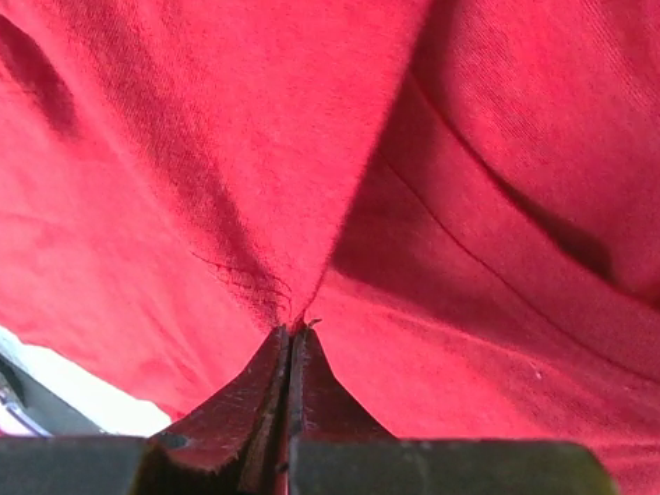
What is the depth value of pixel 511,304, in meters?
approx. 0.134 meters
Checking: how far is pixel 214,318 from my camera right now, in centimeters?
approx. 23.5 centimeters
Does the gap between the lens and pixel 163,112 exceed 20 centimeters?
no
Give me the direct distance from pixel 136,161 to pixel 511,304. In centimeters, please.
approx. 10.9 centimeters
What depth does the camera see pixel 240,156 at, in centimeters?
approx. 14.8 centimeters
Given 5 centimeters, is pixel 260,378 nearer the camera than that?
no
